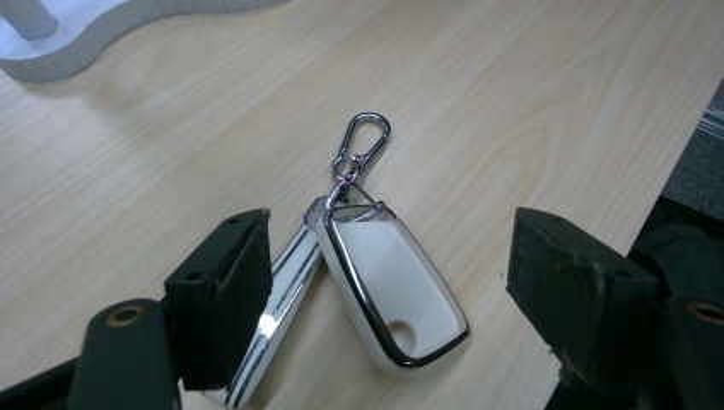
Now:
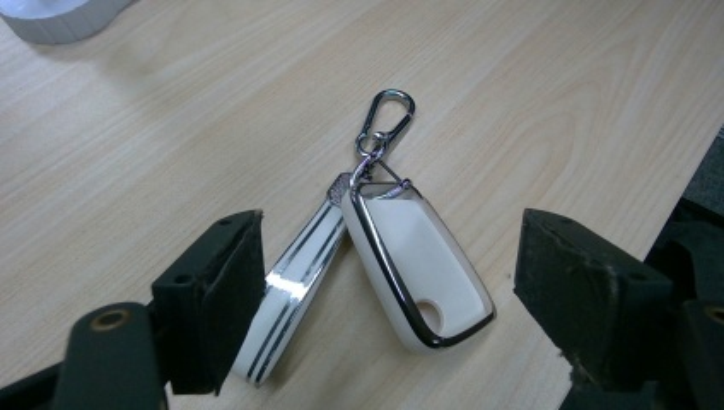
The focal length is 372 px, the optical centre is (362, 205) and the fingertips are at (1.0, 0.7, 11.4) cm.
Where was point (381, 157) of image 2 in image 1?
[356, 180]
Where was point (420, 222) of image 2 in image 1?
[395, 243]
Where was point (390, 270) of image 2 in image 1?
[362, 293]
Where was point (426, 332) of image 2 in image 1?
[398, 354]
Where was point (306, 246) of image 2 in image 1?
[282, 272]
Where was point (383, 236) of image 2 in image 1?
[355, 260]
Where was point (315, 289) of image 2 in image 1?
[292, 313]
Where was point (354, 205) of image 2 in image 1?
[327, 230]
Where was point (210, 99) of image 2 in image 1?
[193, 129]
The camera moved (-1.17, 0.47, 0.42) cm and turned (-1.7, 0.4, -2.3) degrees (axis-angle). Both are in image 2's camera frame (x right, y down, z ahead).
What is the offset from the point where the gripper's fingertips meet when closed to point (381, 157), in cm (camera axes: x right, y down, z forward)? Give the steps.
Same point in image 1: (356, 180)
Lens distortion: small
With the camera's turn undone = (356, 180) rotated by (1.7, -0.4, 2.3) degrees = (355, 169)
Parallax in x = 355 - 381 = -26 px
Pixels from centre = 355 - 362 = -7 px
Depth = (focal length · move right - pixels from centre · move ahead) / parallax = (372 · (-1.17) - (-7) · 0.42) / (-26) = (-435.24 - (-2.94)) / (-26) = -432.3 / (-26) = 16.6 cm
Right of the camera = (x - centre x) · depth / focal length = (381 - 362) · 16.6 / 372 = 0.8 cm
Down from the camera = (y - centre y) · depth / focal length = (157 - 205) · 16.6 / 372 = -2.1 cm
Offset = (right, down, depth) - fingertips = (0.8, -2.1, 16.6) - (1.0, 0.7, 11.4) = (-0.2, -2.8, 5.2) cm
Between the fingers? no
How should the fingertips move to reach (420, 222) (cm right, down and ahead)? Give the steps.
Same point in image 1: (395, 243)
Lens distortion: small
With the camera's turn undone = (395, 243) rotated by (1.7, -0.4, 2.3) degrees = (391, 233)
Parallax in x = 391 - 420 = -29 px
Pixels from centre = 391 - 362 = 29 px
Depth = (focal length · move right - pixels from centre · move ahead) / parallax = (372 · (-1.17) - 29 · 0.42) / (-29) = (-435.24 - 12.18) / (-29) = -447.42 / (-29) = 15.4 cm
Right of the camera = (x - centre x) · depth / focal length = (420 - 362) · 15.4 / 372 = 2.4 cm
Down from the camera = (y - centre y) · depth / focal length = (222 - 205) · 15.4 / 372 = 0.7 cm
Offset = (right, down, depth) - fingertips = (2.4, 0.7, 15.4) - (1.0, 0.7, 11.4) = (1.4, 0.0, 4.0) cm
Between the fingers? no
